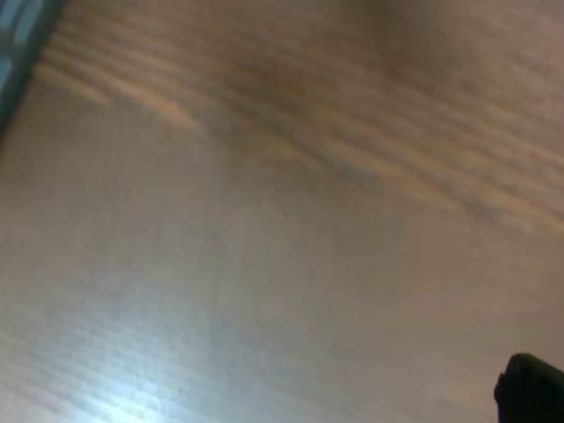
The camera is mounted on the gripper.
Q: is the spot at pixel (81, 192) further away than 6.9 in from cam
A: Yes.
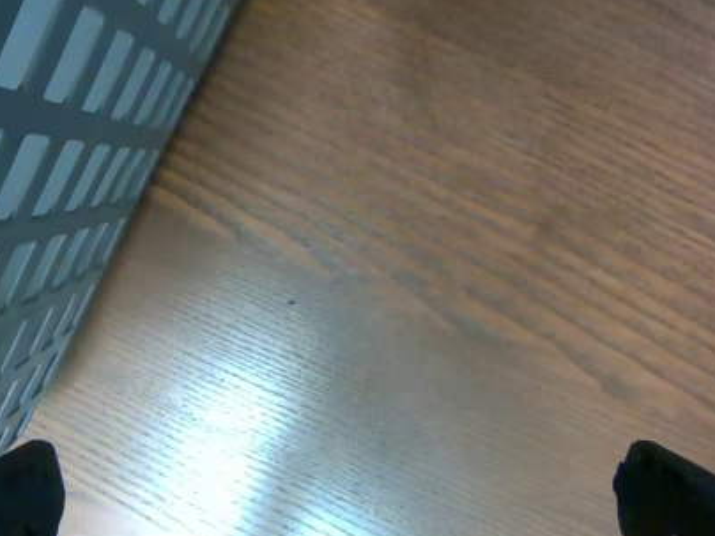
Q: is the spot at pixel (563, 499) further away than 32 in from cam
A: No.
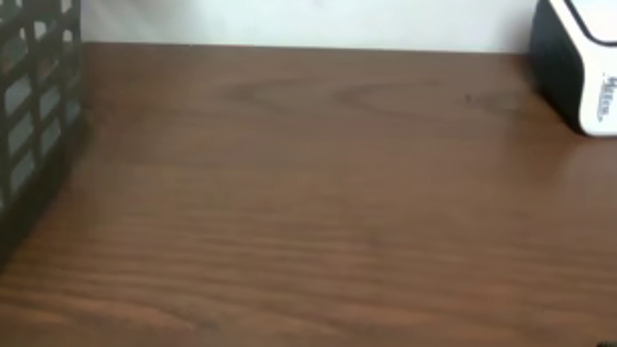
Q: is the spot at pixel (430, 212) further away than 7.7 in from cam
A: Yes.
